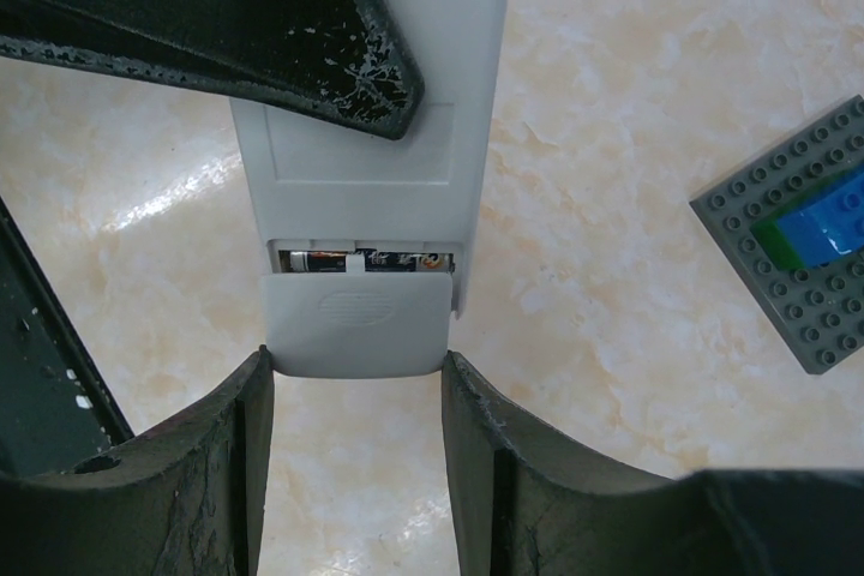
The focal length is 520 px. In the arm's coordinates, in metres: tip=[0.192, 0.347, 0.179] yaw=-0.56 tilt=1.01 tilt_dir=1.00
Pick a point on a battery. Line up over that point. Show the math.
Battery: pixel (301, 261)
Spot straight below the gripper: (360, 363)
Error right in the image: about -0.015 m
Error up in the image: about 0.024 m
Image right, in the arm's axes = (cos(yaw), sin(yaw)) = (cos(-0.56), sin(-0.56)) = (0.847, -0.531)
Image up, in the arm's axes = (-sin(yaw), cos(yaw)) = (0.531, 0.847)
Move = error right * image right + error up * image up = -0.015 * (0.847, -0.531) + 0.024 * (0.531, 0.847) = (0.000, 0.028) m
Target = tip + move = (0.192, 0.347) + (0.000, 0.028) = (0.192, 0.375) m
Distance to move = sqrt(0.000^2 + 0.028^2) = 0.028 m
Lined up to begin with (within 0.02 m)? 0.028 >= 0.02, so no
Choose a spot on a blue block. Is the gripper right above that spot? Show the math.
Blue block: pixel (835, 222)
Spot straight below the gripper: (360, 363)
Error right in the image: about 0.255 m
Error up in the image: about 0.077 m
Image right, in the arm's axes = (cos(yaw), sin(yaw)) = (cos(-0.56), sin(-0.56)) = (0.847, -0.531)
Image up, in the arm's axes = (-sin(yaw), cos(yaw)) = (0.531, 0.847)
Move = error right * image right + error up * image up = 0.255 * (0.847, -0.531) + 0.077 * (0.531, 0.847) = (0.257, -0.070) m
Target = tip + move = (0.192, 0.347) + (0.257, -0.070) = (0.449, 0.277) m
Distance to move = sqrt(0.257^2 + (-0.070)^2) = 0.266 m
Lined up (within 0.02 m)? 0.266 >= 0.02, so no
